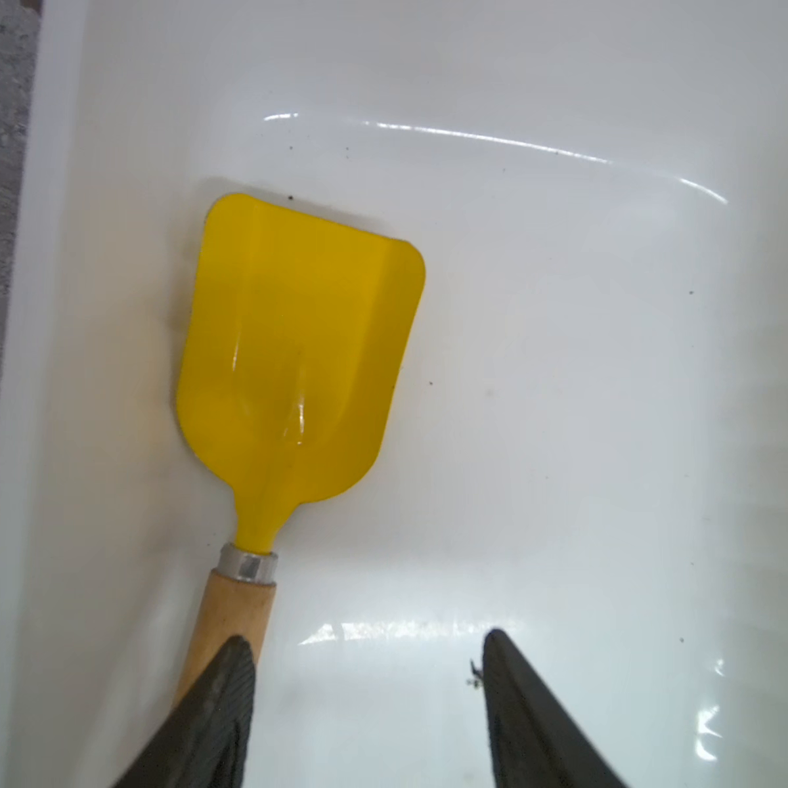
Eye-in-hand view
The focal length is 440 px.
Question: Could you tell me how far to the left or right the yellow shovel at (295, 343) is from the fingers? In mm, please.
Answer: My estimate is 22 mm left.

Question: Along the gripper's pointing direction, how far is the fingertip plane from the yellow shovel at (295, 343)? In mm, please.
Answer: 62 mm from the fingertips.

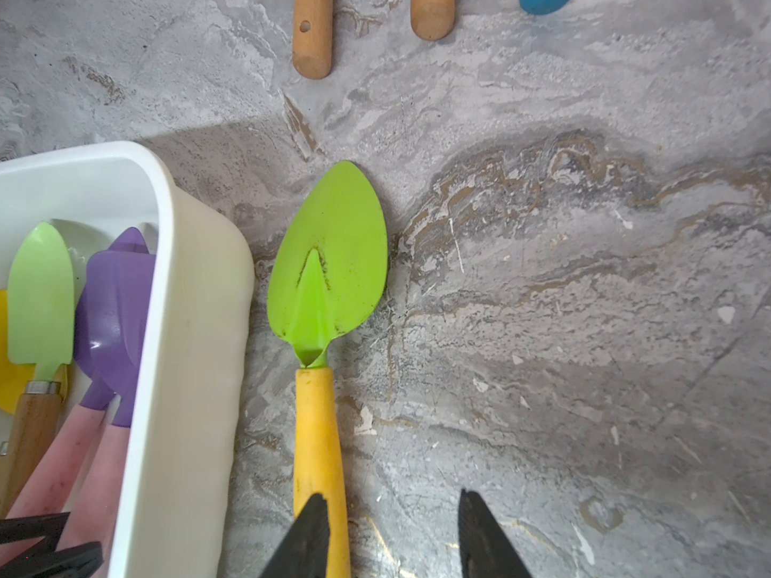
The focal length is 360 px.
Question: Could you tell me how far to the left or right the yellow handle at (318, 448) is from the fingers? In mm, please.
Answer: My estimate is 36 mm left.

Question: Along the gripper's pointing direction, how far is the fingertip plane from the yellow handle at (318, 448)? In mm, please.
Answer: 53 mm from the fingertips.

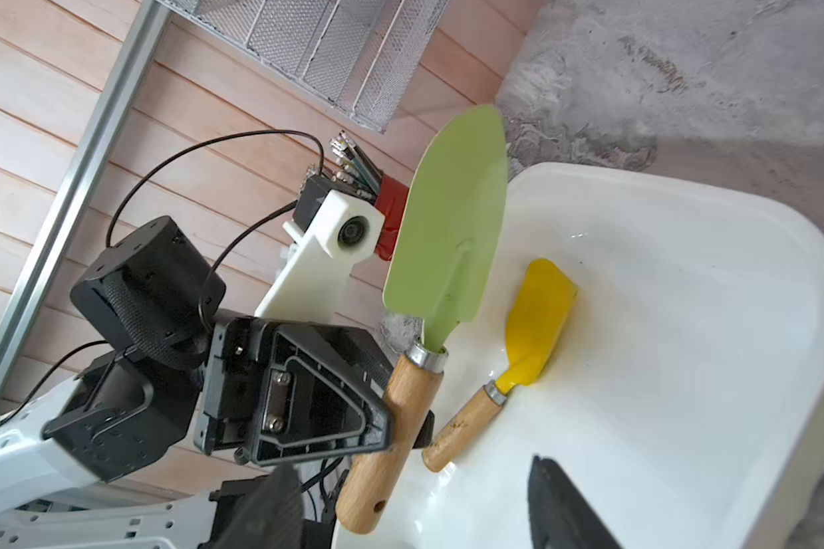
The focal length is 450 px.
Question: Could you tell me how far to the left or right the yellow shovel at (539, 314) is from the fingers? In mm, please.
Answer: My estimate is 89 mm right.

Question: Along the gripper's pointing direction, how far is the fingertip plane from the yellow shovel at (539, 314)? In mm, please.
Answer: 214 mm from the fingertips.

